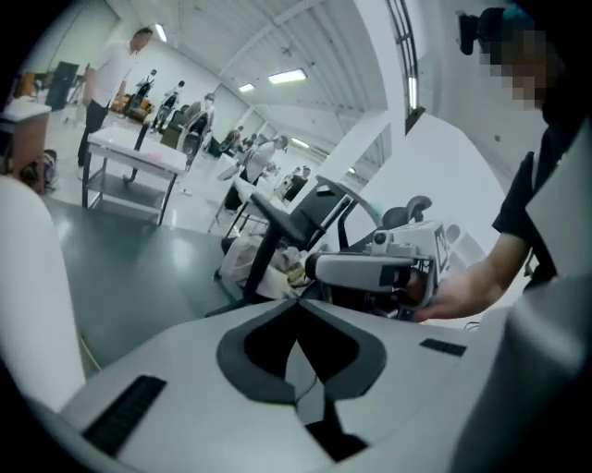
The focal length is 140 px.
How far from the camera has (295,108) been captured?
305.3cm

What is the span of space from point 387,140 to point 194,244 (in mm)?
2926

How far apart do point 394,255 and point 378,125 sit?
82.74 inches

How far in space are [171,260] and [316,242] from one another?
1.023m

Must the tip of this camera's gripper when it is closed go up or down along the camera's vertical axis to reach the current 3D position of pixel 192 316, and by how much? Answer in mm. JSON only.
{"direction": "down", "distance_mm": 404}

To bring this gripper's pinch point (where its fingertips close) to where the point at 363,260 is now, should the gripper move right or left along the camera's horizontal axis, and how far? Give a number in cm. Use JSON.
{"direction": "right", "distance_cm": 4.3}

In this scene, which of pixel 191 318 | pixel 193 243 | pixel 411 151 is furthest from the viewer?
pixel 411 151

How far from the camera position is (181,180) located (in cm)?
200.8

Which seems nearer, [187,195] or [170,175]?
[170,175]

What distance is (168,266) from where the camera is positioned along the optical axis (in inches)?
27.47

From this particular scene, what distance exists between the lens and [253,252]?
1.798 ft

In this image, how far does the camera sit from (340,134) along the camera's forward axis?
3.139m

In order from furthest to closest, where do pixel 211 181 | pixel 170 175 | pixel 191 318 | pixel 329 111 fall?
pixel 211 181
pixel 329 111
pixel 170 175
pixel 191 318

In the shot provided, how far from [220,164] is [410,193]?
4084mm

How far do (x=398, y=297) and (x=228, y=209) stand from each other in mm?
2659

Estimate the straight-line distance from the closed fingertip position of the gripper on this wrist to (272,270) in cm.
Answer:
46.1

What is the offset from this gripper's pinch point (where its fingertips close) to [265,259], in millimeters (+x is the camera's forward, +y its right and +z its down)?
(373, -115, 34)

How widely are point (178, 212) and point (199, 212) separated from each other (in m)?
0.335

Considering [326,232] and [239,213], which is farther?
[239,213]

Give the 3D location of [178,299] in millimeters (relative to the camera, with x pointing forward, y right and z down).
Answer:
(612, -666, 373)

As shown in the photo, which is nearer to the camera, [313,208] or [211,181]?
[313,208]

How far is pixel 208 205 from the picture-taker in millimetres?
2106

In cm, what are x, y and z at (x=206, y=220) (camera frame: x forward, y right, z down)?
(181.5, -129.5, -20.4)

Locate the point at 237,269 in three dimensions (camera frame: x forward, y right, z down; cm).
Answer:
(50.9, -22.9, 13.6)

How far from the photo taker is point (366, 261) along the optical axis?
0.328 feet

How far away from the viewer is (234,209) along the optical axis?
2412 millimetres

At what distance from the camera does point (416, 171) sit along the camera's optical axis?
167.3 centimetres
